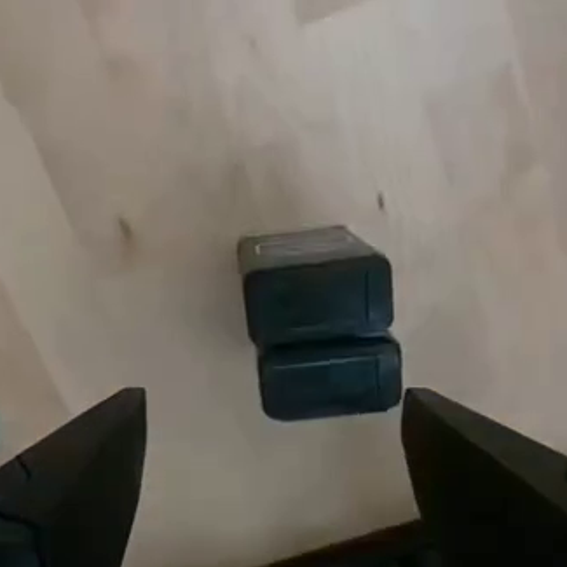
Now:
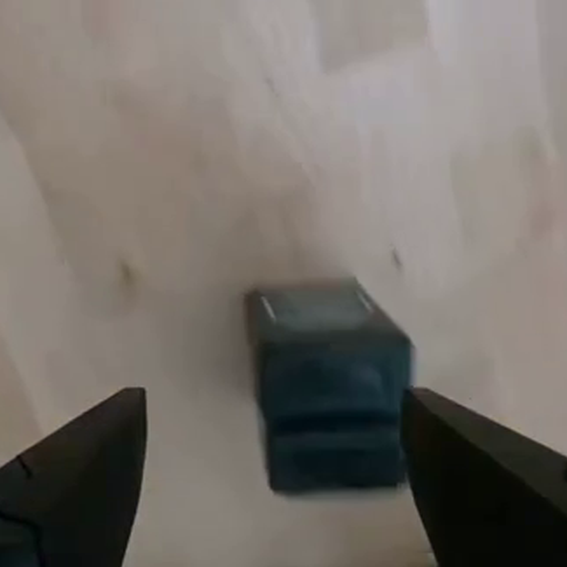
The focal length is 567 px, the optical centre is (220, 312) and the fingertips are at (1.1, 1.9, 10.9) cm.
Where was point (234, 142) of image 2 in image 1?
[218, 99]
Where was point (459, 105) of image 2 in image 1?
[432, 48]
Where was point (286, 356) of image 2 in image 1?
[271, 282]
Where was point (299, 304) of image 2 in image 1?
[283, 241]
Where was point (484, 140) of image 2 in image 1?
[459, 80]
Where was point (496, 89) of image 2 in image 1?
[467, 31]
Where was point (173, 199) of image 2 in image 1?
[165, 157]
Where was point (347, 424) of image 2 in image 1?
[336, 347]
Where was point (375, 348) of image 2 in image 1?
[354, 267]
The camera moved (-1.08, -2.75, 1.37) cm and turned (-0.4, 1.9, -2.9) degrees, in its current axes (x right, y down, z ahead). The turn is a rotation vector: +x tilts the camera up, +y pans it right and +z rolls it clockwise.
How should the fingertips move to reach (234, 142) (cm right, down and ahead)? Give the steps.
Same point in image 1: (218, 99)
Lens distortion: small
With the camera's turn undone = (218, 99) rotated by (0.4, -1.9, 2.9) degrees = (210, 94)
Parallax in y = 94 − 142 = -48 px
Pixels from centre = 94 − 312 = -218 px
Depth = (focal length × move down − pixels from centre × move ahead) ÷ parallax = (567 × (-2.75) − (-218) × 1.37) ÷ (-48) = (-1559.25 − (-298.66)) ÷ (-48) = -1260.59 ÷ (-48) = 26.3 cm
Right of the camera = (x − centre x) × depth ÷ focal length = (234 − 220) × 26.3 ÷ 567 = 0.6 cm
Down from the camera = (y − centre y) × depth ÷ focal length = (142 − 312) × 26.3 ÷ 567 = -7.9 cm
From the fingertips = (right, down, depth) − fingertips = (0.6, -7.9, 26.3) − (1.1, 1.9, 10.9) = (-0.5, -9.8, 15.4) cm
Between the fingers? no
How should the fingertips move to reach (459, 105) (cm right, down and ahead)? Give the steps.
Same point in image 1: (432, 48)
Lens distortion: small
With the camera's turn undone = (432, 48) rotated by (0.4, -1.9, 2.9) degrees = (424, 57)
Parallax in y = 57 − 105 = -48 px
Pixels from centre = 57 − 312 = -255 px
Depth = (focal length × move down − pixels from centre × move ahead) ÷ parallax = (567 × (-2.75) − (-255) × 1.37) ÷ (-48) = (-1559.25 − (-349.35)) ÷ (-48) = -1209.9 ÷ (-48) = 25.2 cm
Right of the camera = (x − centre x) × depth ÷ focal length = (459 − 220) × 25.2 ÷ 567 = 10.6 cm
Down from the camera = (y − centre y) × depth ÷ focal length = (105 − 312) × 25.2 ÷ 567 = -9.2 cm
From the fingertips = (right, down, depth) − fingertips = (10.6, -9.2, 25.2) − (1.1, 1.9, 10.9) = (9.5, -11.1, 14.3) cm
Between the fingers? no
